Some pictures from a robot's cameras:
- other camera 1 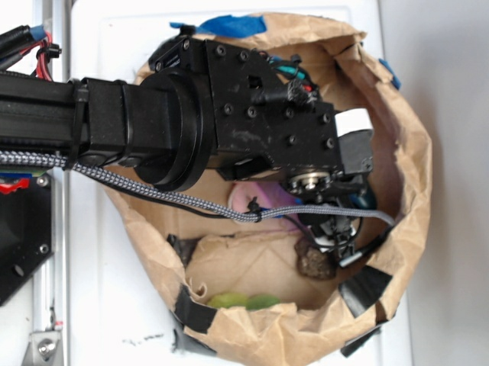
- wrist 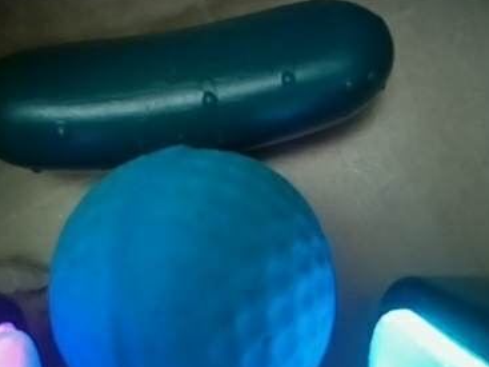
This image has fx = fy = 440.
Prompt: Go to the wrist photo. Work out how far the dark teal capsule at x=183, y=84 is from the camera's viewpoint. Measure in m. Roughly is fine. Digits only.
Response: 0.07

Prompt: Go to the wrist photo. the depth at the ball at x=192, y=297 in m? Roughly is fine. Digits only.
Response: 0.06

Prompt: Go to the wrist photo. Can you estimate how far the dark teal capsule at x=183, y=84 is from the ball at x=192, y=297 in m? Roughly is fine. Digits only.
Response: 0.03

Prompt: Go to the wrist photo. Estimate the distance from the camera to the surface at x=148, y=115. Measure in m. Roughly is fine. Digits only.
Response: 0.07

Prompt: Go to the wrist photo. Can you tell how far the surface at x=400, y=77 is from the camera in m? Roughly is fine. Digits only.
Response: 0.09

